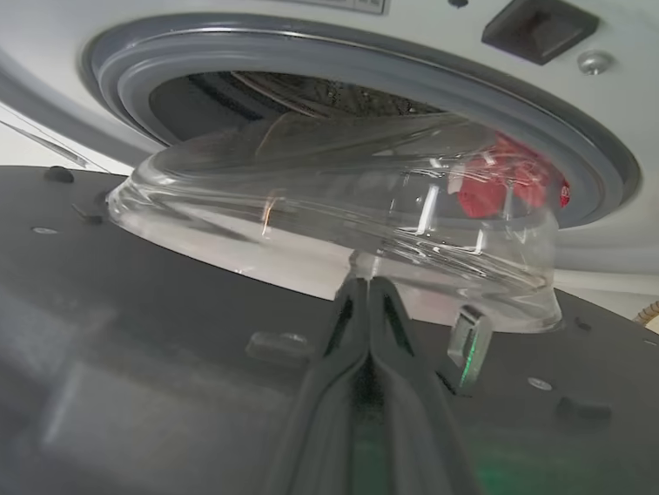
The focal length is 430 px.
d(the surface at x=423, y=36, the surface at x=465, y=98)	3.3 centimeters
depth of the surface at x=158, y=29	16.8 centimeters
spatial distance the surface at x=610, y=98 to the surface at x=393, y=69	7.1 centimeters
